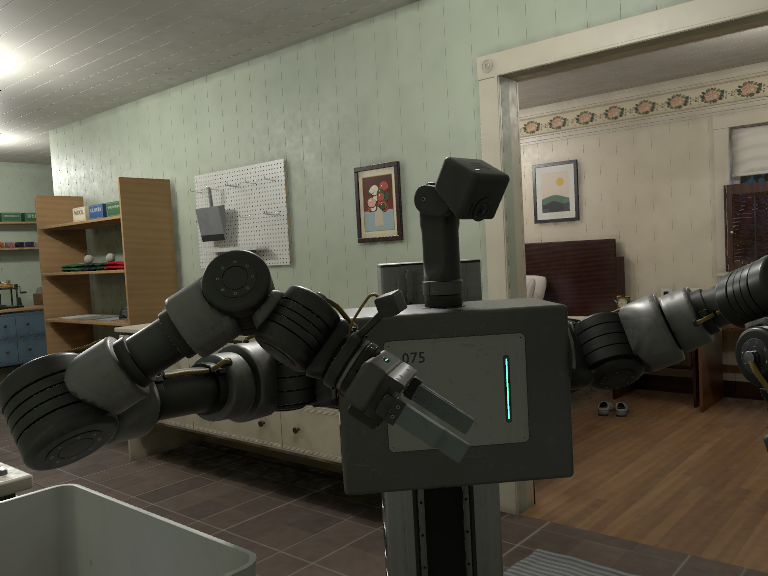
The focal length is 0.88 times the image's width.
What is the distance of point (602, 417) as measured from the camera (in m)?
4.797

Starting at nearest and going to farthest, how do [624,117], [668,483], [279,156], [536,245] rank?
[668,483]
[279,156]
[624,117]
[536,245]

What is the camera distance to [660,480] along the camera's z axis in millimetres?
3500

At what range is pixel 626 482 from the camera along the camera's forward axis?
3498mm

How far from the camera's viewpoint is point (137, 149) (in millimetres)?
5038

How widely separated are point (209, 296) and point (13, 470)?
89.4 centimetres

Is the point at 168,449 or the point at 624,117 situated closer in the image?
the point at 168,449

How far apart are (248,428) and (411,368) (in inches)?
113.76

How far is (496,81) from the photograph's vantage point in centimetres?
303.8

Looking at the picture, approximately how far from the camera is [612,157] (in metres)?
5.630

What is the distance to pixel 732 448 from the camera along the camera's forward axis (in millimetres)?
3954

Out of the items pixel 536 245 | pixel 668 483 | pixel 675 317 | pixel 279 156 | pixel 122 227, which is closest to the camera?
pixel 675 317

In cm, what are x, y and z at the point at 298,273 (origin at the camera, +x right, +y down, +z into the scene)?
(-50.2, -8.5, 400.9)

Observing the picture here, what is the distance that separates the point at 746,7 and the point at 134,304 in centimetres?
381.1

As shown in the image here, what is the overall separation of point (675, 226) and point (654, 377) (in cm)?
122.5

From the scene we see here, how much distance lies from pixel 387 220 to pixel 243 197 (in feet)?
3.840

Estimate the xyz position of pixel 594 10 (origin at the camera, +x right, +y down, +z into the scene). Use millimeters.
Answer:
(849, -1119, 2752)

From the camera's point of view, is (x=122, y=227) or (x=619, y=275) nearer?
(x=122, y=227)

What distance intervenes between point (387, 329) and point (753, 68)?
16.331 feet

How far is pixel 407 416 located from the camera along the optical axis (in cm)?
66.6

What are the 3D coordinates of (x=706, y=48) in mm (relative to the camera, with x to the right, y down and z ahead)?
(2097, -1557, 4437)

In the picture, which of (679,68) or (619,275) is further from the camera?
(619,275)

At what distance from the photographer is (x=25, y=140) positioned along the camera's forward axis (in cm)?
632.3
